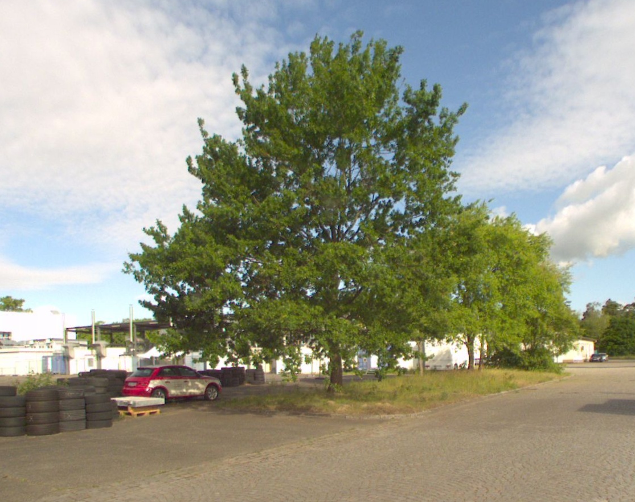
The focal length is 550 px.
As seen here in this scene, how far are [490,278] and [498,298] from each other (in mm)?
1266

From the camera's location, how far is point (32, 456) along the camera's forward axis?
28.4ft

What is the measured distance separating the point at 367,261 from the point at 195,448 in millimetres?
7044

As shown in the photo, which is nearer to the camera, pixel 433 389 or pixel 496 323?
pixel 433 389

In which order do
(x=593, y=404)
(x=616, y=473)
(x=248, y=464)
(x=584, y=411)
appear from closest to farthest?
1. (x=616, y=473)
2. (x=248, y=464)
3. (x=584, y=411)
4. (x=593, y=404)

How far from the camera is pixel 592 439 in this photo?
945cm

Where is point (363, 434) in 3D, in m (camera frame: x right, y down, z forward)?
(0.97, 3.83, 11.29)

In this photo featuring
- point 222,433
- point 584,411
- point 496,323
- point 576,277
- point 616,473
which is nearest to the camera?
point 616,473

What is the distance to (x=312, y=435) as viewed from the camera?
11.0 meters

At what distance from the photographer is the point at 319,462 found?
26.2 ft

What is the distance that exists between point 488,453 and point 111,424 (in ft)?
30.7

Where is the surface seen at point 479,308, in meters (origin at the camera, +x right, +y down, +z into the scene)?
(9.88, 3.48, 33.70)

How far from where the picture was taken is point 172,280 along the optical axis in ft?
52.0

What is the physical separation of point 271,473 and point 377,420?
23.4 ft

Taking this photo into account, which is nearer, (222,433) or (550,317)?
(222,433)

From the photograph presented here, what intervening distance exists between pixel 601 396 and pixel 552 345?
18358 millimetres

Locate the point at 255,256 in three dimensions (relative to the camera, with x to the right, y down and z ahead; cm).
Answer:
(-204, 22, 1851)

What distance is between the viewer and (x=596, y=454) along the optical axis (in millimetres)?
7864

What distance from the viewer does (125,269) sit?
49.1 feet

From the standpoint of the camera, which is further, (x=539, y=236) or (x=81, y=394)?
(x=539, y=236)

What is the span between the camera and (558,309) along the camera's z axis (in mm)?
38222

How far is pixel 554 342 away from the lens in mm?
39878

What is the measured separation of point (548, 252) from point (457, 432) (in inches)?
970
